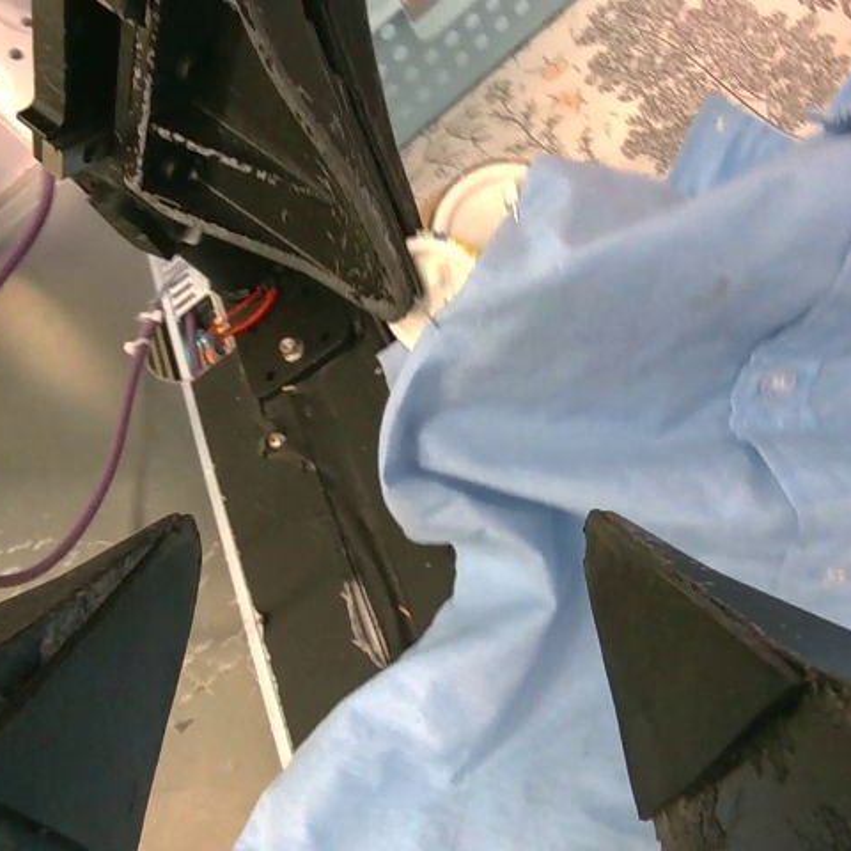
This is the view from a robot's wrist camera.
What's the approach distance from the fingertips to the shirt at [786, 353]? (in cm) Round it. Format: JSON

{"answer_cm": 10}

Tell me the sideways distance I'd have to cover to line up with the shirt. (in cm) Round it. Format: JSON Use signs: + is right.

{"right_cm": 13}

